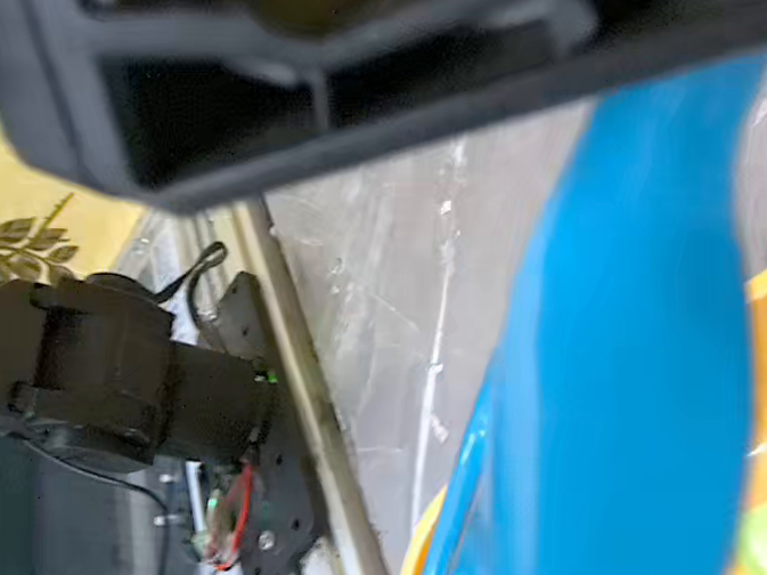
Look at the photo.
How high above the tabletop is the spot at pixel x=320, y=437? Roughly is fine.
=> 0 inches
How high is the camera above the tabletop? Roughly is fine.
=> 11 inches
